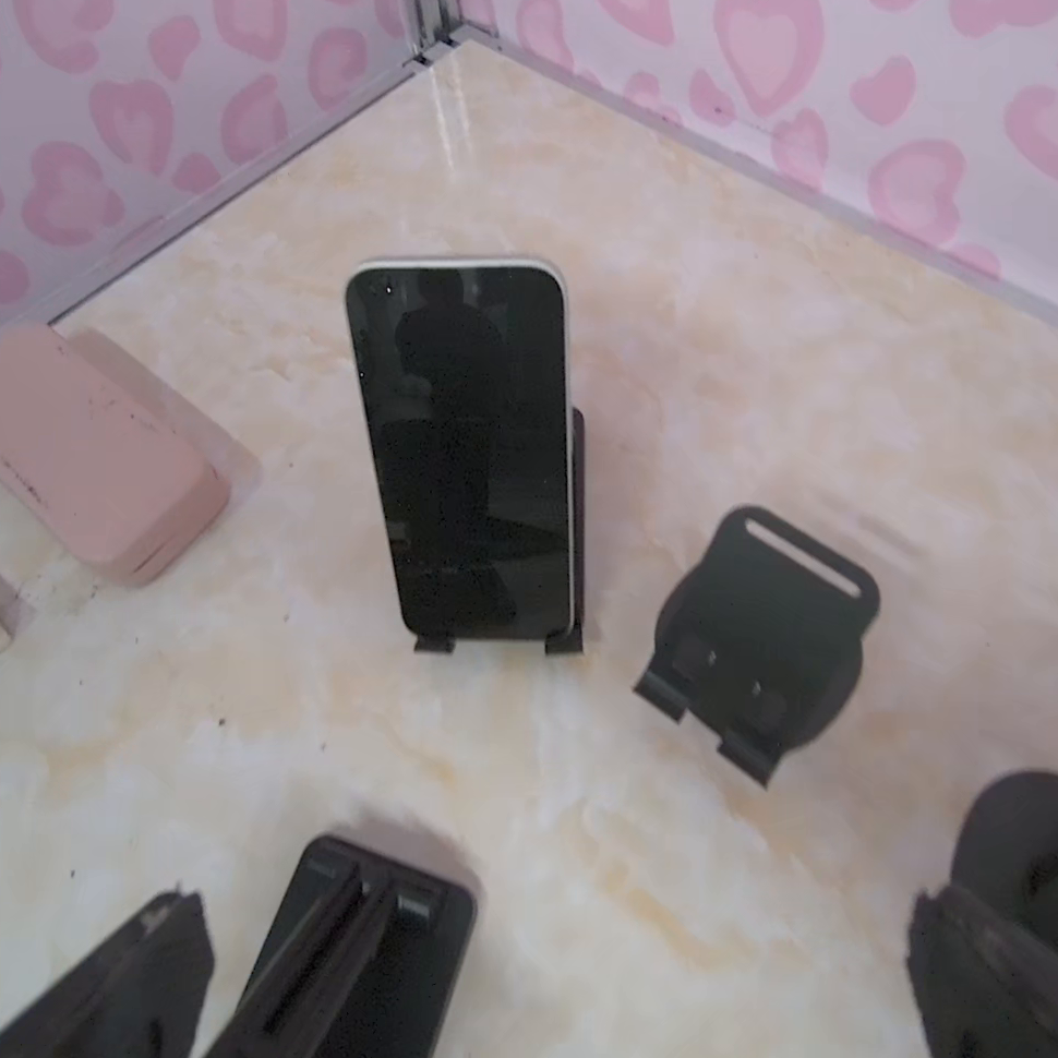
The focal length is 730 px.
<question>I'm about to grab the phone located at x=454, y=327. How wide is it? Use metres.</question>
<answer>That'd be about 0.07 metres.</answer>
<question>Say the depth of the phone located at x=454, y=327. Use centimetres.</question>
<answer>The phone located at x=454, y=327 sits about 23 centimetres away.</answer>
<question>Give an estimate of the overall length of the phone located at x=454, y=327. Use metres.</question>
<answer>Around 0.14 metres, longest side.</answer>
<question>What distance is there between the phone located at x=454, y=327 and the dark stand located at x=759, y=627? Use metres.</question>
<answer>Roughly 0.14 metres in a straight line.</answer>
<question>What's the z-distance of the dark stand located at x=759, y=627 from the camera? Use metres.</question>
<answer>0.26 metres.</answer>
